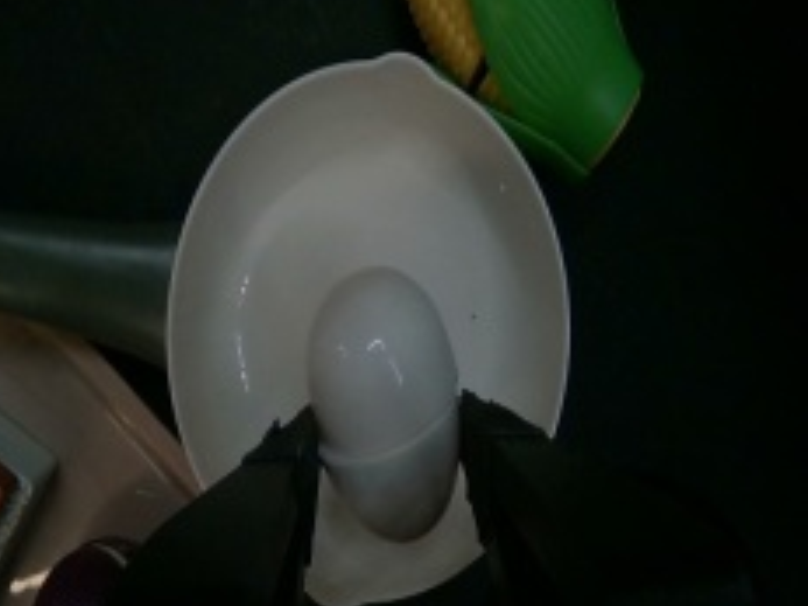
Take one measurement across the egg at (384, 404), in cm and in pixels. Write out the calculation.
Real size ≈ 3.3 cm
Opposite edges: (313, 404), (456, 404)
Size in pixels = 456 − 313 = 143 px
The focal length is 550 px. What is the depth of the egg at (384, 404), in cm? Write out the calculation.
Depth = focal length × real size / size in pixels = 550 × 3.3 / 143 = 12.7 cm
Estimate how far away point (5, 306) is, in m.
0.147
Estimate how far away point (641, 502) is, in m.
0.088
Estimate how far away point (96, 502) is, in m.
0.173
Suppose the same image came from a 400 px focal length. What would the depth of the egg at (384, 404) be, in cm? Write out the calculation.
Depth = focal length × real size / size in pixels = 400 × 3.3 / 143 = 9.2 cm
